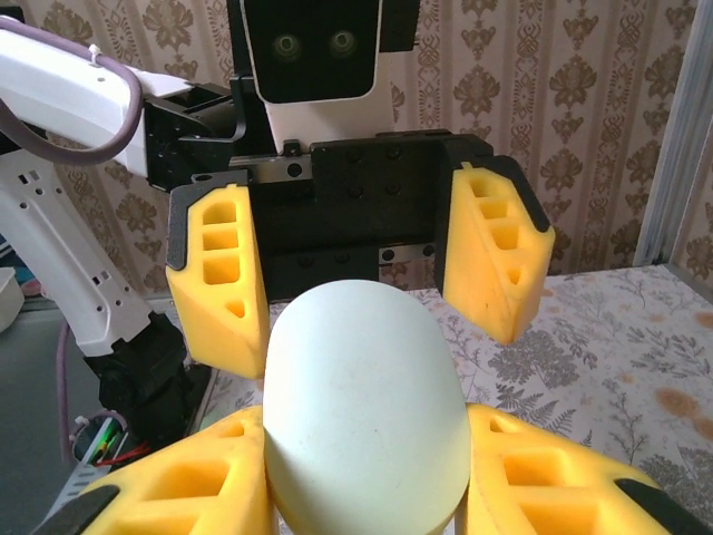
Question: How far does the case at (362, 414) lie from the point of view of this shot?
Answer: around 79 millimeters

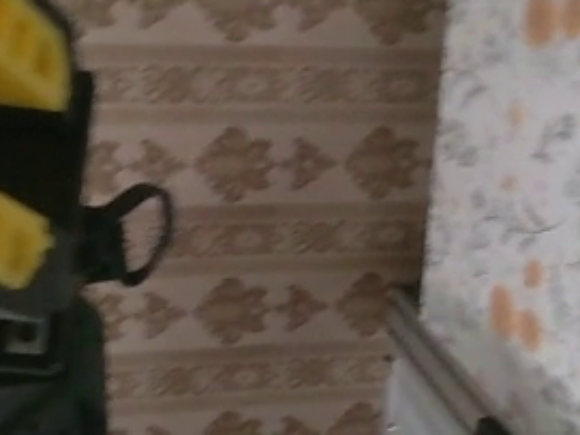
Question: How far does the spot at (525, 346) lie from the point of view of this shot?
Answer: around 560 millimeters

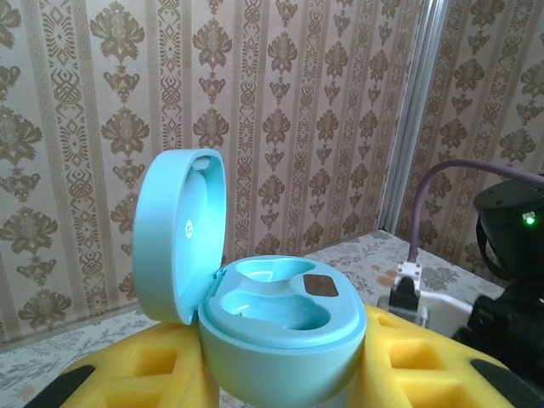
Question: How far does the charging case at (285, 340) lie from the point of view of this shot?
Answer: around 61 millimeters

